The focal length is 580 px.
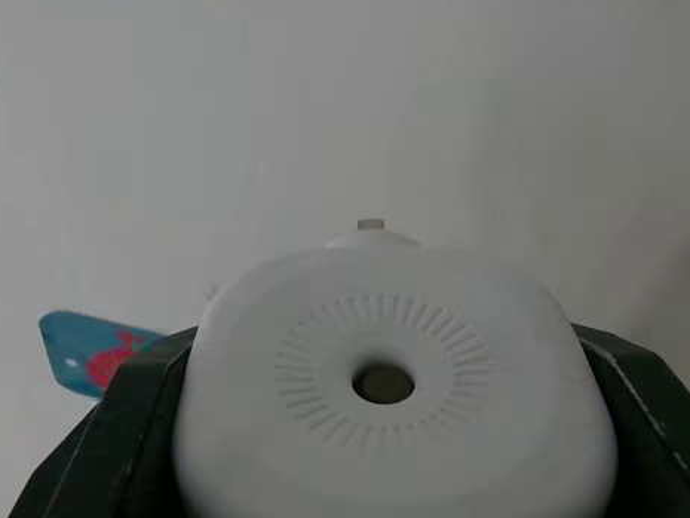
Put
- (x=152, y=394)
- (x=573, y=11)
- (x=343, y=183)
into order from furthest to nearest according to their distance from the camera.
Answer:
(x=343, y=183)
(x=573, y=11)
(x=152, y=394)

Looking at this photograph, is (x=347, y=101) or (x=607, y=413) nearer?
(x=607, y=413)

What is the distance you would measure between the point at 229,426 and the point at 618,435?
0.05 meters

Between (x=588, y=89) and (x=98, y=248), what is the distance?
0.19m

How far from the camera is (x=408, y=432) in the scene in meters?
0.07

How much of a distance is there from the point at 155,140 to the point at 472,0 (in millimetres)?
112

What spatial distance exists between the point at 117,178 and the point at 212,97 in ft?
0.18

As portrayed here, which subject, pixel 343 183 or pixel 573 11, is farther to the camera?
pixel 343 183

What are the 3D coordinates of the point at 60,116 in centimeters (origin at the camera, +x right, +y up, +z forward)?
(-9.9, 4.9, 19.8)

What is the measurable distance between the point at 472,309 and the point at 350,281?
0.058 ft

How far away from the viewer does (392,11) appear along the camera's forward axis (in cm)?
15.9

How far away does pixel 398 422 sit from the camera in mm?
70

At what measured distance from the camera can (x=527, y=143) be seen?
0.589ft

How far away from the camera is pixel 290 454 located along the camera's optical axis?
66mm

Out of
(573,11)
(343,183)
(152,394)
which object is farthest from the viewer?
(343,183)

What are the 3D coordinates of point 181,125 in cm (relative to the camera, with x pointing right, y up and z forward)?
(-5.5, 4.4, 19.3)

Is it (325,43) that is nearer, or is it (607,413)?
(607,413)

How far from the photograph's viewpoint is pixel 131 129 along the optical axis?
0.20 meters

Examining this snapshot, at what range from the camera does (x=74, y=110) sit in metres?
0.20

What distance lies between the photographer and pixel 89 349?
289 mm

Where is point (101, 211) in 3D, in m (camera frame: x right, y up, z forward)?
(-0.096, 0.018, 0.225)

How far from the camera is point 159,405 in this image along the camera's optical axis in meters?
0.07
